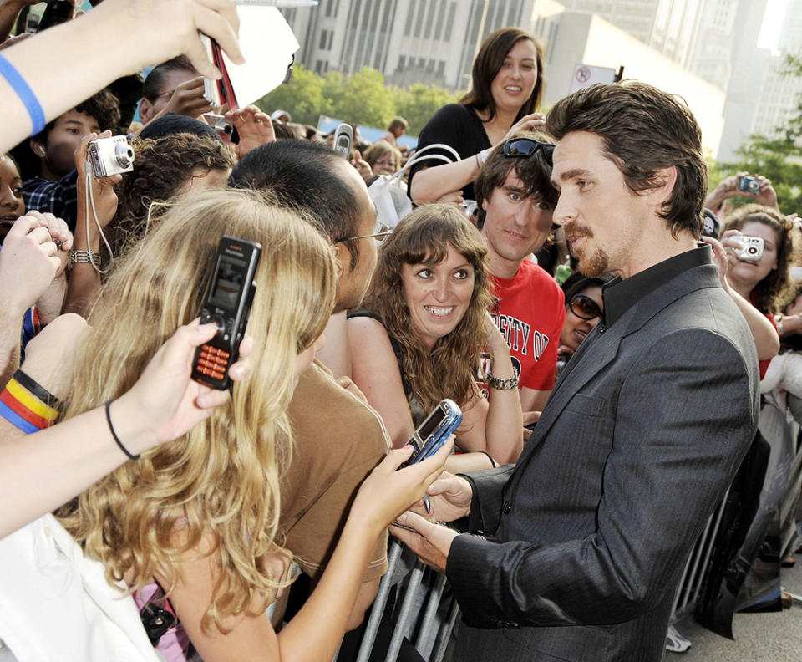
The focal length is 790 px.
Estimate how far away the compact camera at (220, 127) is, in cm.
421.1
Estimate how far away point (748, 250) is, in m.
4.535
